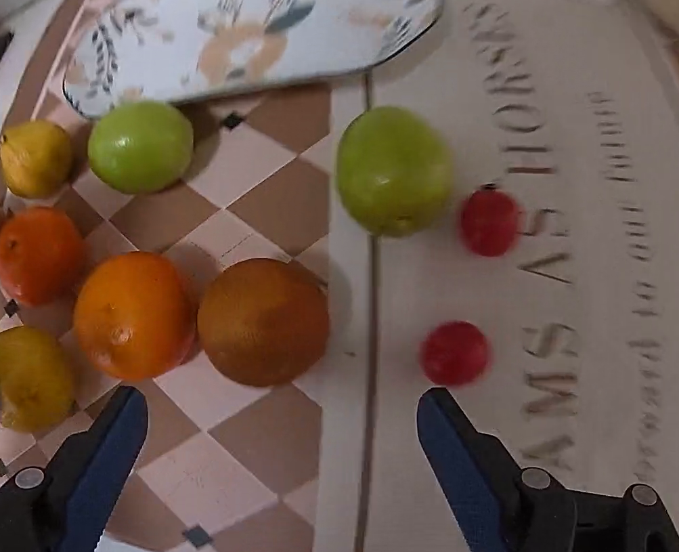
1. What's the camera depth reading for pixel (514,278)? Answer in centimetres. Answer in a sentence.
The estimated depth of pixel (514,278) from the camera is 17.8 cm.
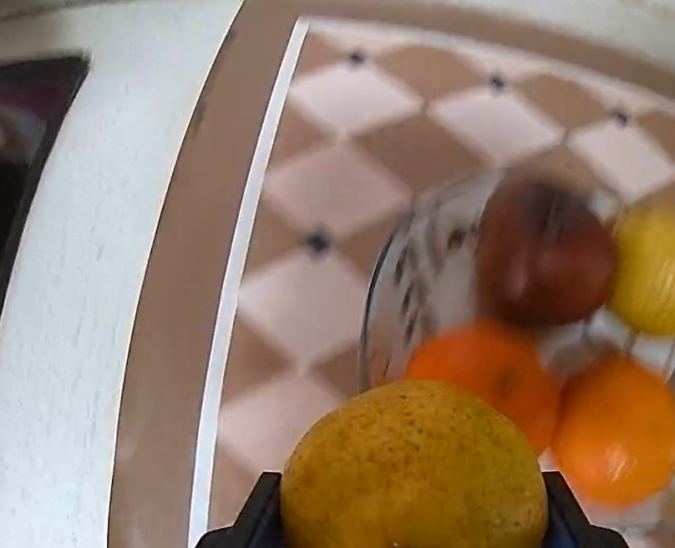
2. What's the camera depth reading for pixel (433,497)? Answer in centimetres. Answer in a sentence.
The estimated depth of pixel (433,497) from the camera is 7.8 cm.
